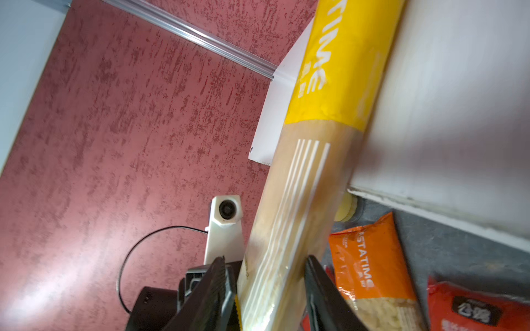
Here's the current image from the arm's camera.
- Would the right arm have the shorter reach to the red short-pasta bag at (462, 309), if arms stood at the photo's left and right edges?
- Yes
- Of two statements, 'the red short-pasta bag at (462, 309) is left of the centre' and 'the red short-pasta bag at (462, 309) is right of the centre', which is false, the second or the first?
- The first
